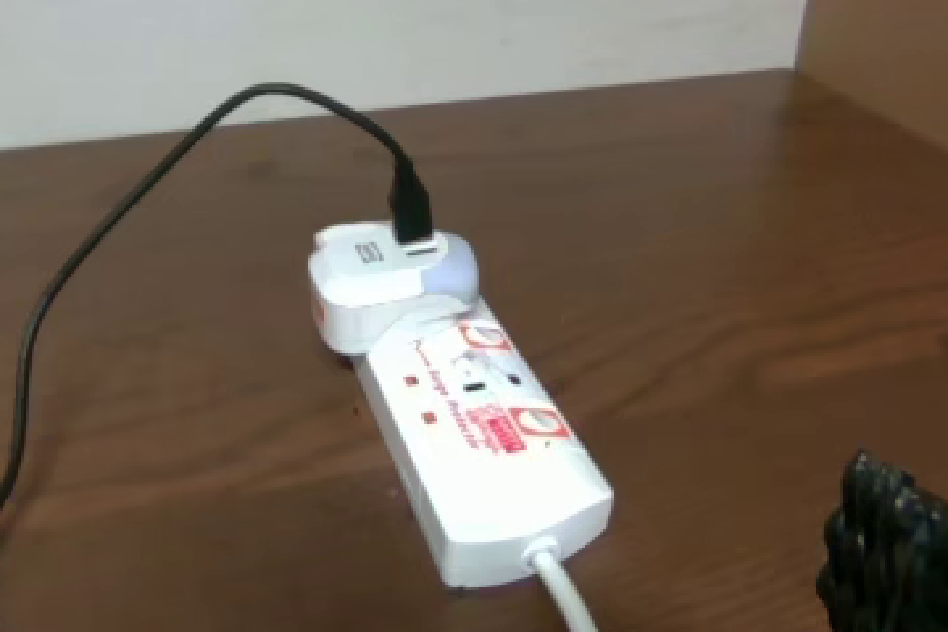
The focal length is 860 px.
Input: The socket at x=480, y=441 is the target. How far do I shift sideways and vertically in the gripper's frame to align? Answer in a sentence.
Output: The sideways and vertical offset from the gripper's axis to the socket at x=480, y=441 is 32 mm to the right and 115 mm down.
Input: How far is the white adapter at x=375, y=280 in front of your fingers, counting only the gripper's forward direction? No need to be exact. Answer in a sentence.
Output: Ignoring sideways offset, the white adapter at x=375, y=280 is ahead of the fingertips along the gripper's pointing direction by 235 mm.
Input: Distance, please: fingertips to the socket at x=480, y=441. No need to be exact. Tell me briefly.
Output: Distance from the fingertips to the socket at x=480, y=441: 215 mm.
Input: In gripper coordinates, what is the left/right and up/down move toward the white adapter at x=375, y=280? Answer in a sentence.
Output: To line the gripper up with the white adapter at x=375, y=280 in its own frame, it should move 6 mm to the left and 79 mm down.
